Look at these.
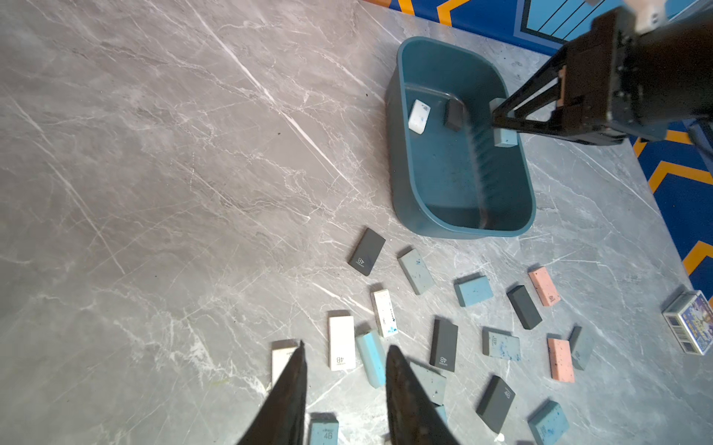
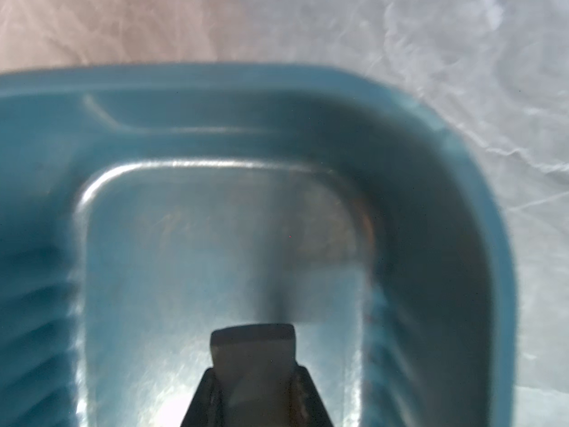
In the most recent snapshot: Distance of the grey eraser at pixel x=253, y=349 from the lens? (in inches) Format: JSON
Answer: {"answer_in": 3.5}
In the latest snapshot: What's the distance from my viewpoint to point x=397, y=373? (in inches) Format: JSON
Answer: {"answer_in": 4.3}
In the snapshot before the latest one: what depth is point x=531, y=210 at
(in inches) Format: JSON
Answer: {"answer_in": 11.2}
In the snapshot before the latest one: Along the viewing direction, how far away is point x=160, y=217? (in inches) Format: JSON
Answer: {"answer_in": 9.3}
